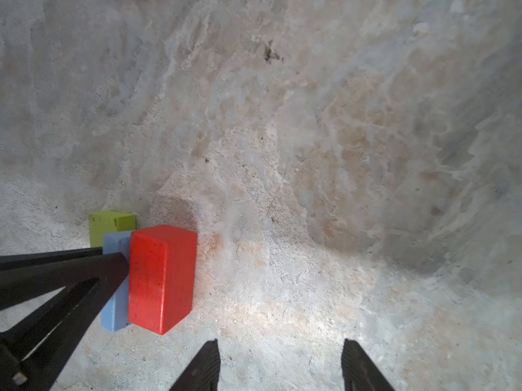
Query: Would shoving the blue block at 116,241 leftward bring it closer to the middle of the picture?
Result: no
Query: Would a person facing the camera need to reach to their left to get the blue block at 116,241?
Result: no
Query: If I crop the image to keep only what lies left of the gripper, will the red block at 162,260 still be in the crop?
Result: yes
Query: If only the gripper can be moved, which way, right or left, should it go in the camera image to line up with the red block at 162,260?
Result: left
